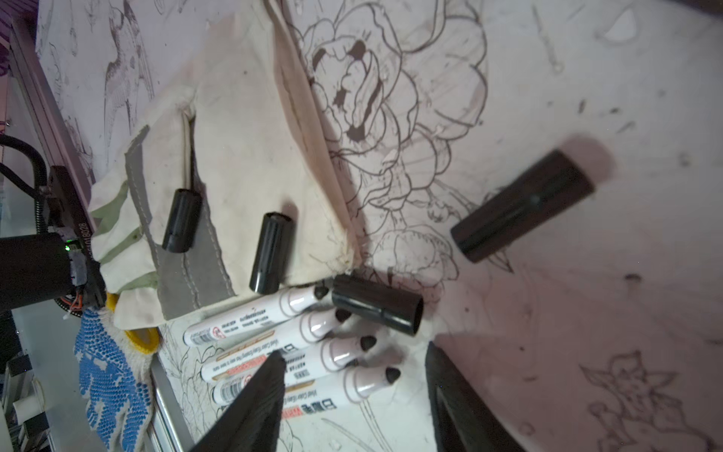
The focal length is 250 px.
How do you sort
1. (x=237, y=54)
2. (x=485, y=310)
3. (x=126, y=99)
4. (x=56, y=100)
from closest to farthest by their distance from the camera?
(x=485, y=310) → (x=237, y=54) → (x=126, y=99) → (x=56, y=100)

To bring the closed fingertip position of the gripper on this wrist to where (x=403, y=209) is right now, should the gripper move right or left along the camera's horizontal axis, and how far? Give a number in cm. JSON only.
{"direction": "right", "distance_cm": 2.0}

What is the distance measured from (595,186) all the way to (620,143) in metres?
0.011

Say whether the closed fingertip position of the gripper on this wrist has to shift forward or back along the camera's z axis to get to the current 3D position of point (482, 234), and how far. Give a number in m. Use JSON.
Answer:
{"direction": "back", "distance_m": 0.019}

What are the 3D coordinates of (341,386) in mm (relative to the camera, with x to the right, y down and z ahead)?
(-5, 66, 108)

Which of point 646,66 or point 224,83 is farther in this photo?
point 224,83

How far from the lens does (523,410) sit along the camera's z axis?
0.083 m

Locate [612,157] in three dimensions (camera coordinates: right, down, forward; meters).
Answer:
(0.067, -0.015, 0.066)

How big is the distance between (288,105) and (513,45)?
7.9 cm

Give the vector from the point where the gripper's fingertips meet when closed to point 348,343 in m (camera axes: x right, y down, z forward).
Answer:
(-0.002, -0.002, 0.012)

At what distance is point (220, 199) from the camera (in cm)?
14.2

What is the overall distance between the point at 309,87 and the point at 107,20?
21.4cm

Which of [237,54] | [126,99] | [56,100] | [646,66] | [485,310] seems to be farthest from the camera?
[56,100]

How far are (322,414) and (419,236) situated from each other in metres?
0.101

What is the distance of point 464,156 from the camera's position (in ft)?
0.274

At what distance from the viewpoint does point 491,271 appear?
8.4 centimetres

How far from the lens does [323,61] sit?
0.106 metres

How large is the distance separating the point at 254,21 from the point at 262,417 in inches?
5.56

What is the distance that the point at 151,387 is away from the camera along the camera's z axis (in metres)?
0.226

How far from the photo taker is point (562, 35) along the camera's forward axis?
0.068m

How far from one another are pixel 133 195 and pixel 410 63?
0.679ft

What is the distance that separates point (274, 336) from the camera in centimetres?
12.4

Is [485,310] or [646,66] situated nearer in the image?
[646,66]

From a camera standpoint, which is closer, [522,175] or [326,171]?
[522,175]

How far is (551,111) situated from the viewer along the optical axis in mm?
71

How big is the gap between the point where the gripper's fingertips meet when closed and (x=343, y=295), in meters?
0.024

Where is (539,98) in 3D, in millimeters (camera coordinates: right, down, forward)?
(53, -32, 72)
